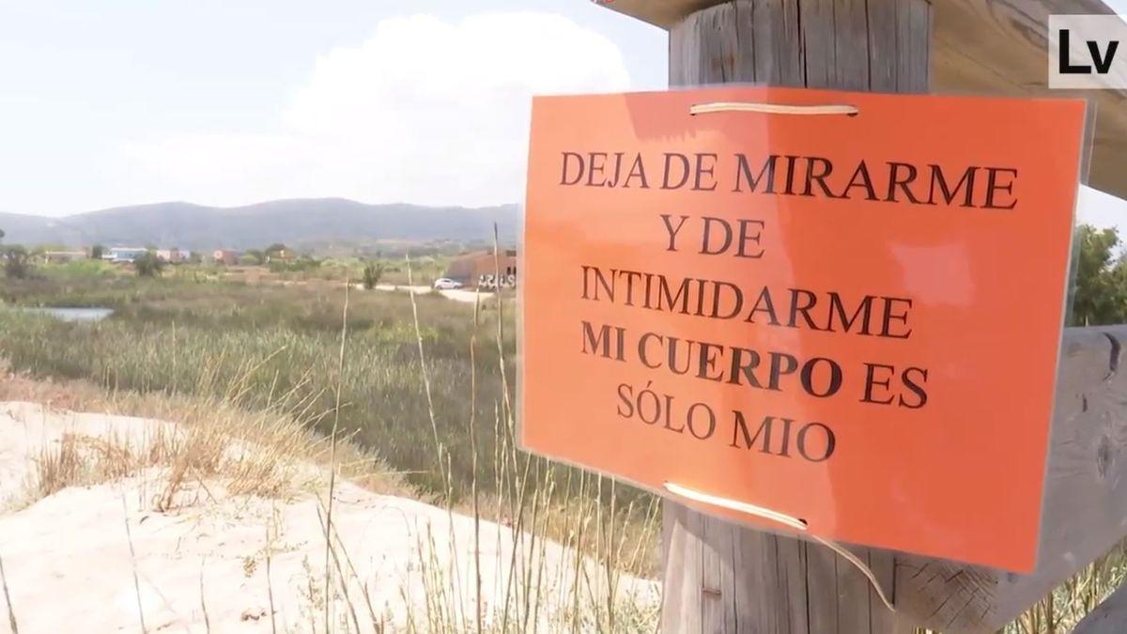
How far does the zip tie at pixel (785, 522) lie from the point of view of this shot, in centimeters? approx. 54.8 centimeters
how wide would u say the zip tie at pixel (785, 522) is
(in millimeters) approx. 5 millimeters
